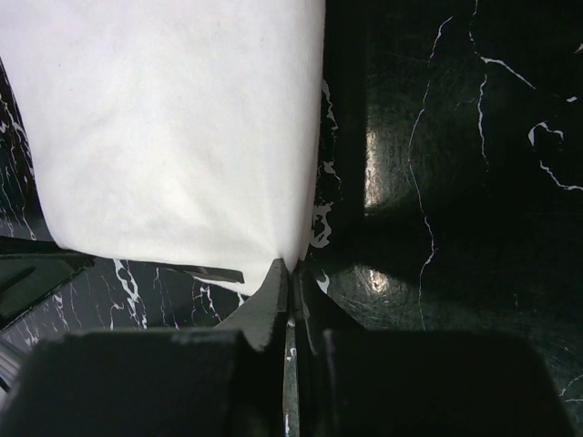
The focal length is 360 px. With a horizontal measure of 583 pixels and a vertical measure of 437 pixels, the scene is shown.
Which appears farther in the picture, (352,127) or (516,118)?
(352,127)

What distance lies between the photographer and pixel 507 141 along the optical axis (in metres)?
0.11

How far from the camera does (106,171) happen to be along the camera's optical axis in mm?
206

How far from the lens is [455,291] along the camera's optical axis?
0.432ft

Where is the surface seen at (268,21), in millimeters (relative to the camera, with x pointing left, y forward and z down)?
(10, 131, -74)

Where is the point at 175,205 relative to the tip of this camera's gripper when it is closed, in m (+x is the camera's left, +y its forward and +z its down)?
(0.059, 0.031, -0.028)

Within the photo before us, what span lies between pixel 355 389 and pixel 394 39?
0.12 meters

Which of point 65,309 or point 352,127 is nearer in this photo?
point 352,127

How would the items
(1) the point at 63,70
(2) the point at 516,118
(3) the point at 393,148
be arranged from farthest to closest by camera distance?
1. (1) the point at 63,70
2. (3) the point at 393,148
3. (2) the point at 516,118

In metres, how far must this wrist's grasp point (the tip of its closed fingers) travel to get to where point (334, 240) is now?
0.02

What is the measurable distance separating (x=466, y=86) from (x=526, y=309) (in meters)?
0.08

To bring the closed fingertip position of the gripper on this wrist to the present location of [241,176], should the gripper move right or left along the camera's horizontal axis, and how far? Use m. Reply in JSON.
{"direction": "left", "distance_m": 0.021}

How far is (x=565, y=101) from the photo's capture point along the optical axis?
0.320ft

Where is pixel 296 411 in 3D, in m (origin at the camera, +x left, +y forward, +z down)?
(0.000, 0.063, 0.034)

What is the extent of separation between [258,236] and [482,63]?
0.341 ft

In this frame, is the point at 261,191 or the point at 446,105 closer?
the point at 446,105

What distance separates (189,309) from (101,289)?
118 millimetres

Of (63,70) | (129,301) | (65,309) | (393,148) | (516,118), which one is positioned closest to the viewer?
(516,118)

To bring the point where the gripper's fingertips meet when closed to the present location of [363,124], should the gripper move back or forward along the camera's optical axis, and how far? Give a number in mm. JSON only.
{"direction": "back", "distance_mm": 18}

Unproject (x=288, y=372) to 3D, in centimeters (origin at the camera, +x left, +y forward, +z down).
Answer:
(0.2, 9.0, 3.8)

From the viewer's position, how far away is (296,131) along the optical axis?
0.441ft

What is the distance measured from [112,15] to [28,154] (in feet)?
0.64

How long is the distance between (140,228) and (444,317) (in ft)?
0.53

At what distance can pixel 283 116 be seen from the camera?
136 mm

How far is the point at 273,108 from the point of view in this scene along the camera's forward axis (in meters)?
0.14

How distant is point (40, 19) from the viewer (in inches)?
7.92

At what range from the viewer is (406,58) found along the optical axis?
0.12 m
